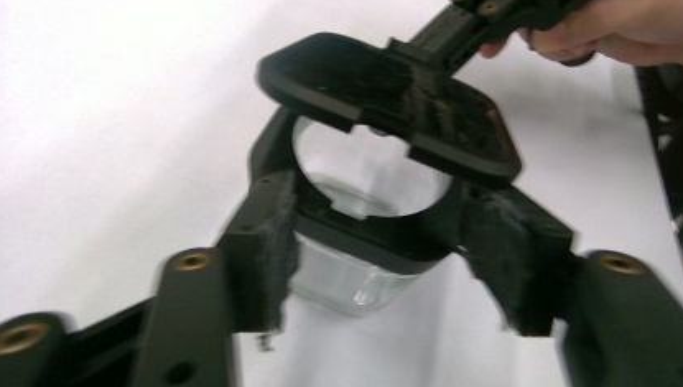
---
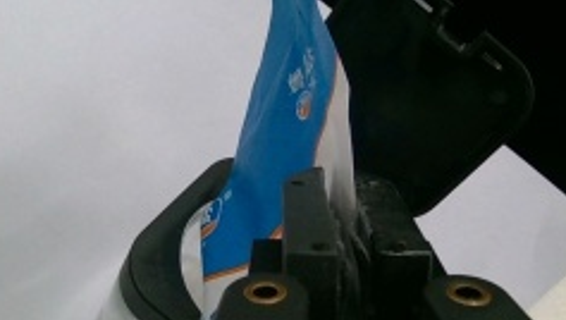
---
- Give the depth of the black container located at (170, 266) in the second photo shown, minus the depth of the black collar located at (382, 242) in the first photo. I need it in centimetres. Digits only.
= 5.1
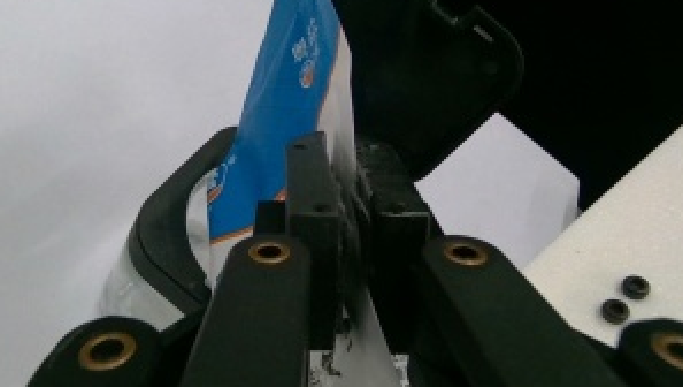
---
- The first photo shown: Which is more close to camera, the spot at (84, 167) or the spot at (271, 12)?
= spot at (84, 167)
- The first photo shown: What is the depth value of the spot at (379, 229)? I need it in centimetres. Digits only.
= 10.9
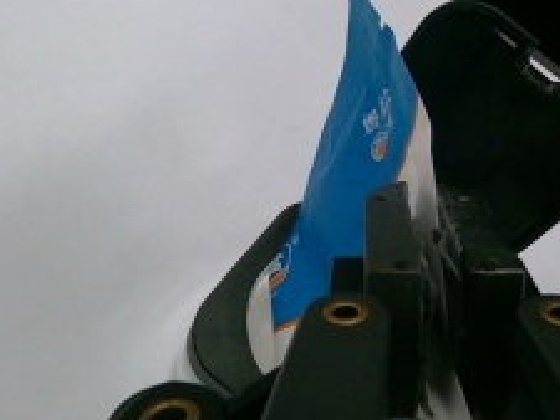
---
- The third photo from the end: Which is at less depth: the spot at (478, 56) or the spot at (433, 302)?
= spot at (433, 302)
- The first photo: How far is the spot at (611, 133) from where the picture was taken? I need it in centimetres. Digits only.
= 28.7
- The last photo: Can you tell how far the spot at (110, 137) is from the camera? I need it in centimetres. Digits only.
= 27.7
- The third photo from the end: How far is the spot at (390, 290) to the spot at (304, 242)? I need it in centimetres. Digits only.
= 1.6
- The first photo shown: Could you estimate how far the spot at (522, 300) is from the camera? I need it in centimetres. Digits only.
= 7.5
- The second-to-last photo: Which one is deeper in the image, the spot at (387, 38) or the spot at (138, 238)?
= spot at (387, 38)
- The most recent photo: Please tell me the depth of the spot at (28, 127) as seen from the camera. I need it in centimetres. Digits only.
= 26.8
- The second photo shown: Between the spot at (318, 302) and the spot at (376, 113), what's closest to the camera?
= spot at (318, 302)
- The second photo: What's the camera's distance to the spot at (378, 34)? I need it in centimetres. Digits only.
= 17.8
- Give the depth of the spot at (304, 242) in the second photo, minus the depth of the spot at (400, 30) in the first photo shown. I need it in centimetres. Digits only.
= -22.3
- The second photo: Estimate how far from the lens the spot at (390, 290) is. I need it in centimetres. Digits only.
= 8.1
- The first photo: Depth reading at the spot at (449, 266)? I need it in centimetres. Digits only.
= 19.8
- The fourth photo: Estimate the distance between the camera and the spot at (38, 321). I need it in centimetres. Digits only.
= 23.1
